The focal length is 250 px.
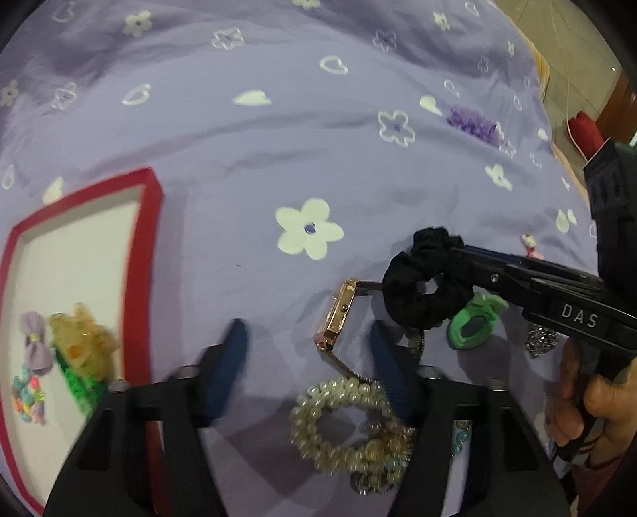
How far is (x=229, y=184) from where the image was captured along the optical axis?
16.3 cm

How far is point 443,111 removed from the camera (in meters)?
0.28

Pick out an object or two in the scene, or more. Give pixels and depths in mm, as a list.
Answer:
- rose-gold square-cased watch (339,314): 118 mm
- gold charm (375,450): 94 mm

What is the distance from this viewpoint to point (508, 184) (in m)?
0.23

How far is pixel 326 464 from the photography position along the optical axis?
0.286 ft

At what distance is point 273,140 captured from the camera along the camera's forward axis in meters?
0.18

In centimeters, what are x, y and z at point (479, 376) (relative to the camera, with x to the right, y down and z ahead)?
(11.0, 7.9, 12.7)

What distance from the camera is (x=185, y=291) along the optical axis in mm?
128

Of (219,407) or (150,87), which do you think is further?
(150,87)

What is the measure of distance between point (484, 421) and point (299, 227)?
0.14m

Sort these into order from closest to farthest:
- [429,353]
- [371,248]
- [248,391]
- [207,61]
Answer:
[248,391] < [429,353] < [371,248] < [207,61]

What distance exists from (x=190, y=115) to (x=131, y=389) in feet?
0.73

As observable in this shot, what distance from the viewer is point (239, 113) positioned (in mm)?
188

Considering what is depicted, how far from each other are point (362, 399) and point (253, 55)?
0.36 meters

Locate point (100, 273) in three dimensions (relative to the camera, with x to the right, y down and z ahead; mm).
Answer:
(-153, 10, 123)

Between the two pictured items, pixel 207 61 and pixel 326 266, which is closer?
pixel 326 266

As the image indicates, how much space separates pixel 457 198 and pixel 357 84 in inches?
7.29

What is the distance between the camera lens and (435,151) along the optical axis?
214 mm
